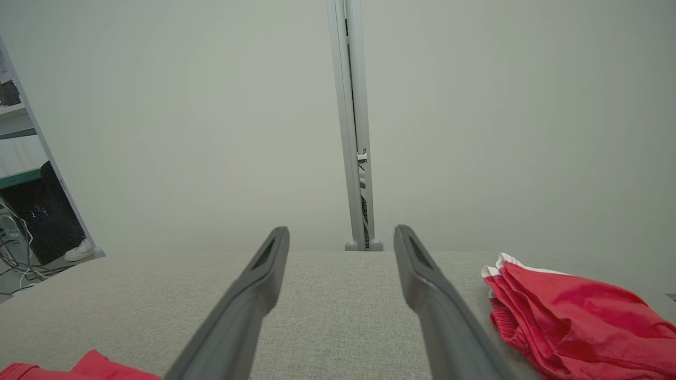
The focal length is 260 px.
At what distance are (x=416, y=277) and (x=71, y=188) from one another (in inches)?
45.17

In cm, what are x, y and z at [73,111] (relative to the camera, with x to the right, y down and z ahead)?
(-74.6, -22.2, 70.6)

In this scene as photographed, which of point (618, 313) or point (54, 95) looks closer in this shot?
point (618, 313)

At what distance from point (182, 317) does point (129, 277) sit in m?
0.225

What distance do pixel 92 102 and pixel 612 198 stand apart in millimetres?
1312

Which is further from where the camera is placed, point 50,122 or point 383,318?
point 50,122

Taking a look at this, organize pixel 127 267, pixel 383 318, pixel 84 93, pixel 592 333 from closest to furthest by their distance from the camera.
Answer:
pixel 592 333, pixel 383 318, pixel 127 267, pixel 84 93

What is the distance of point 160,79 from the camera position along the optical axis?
0.641m

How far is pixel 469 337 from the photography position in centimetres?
6.1

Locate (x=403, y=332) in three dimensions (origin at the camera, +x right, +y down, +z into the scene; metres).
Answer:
(0.071, 0.152, 0.275)

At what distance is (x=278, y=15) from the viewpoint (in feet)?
1.785

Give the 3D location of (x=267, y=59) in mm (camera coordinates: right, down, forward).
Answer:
(-157, -292, 586)

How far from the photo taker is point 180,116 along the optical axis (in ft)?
2.201

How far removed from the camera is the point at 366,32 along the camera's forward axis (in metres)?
0.527

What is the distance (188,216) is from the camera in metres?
0.788

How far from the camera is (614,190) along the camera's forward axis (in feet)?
1.780

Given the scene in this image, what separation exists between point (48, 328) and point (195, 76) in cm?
55.4

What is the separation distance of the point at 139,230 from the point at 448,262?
3.043 feet

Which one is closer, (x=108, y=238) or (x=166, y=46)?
(x=166, y=46)

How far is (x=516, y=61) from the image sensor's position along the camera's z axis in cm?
49.2

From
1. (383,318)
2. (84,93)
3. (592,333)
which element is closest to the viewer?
(592,333)

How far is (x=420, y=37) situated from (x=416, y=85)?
91mm

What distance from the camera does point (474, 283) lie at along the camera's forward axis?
33.7cm
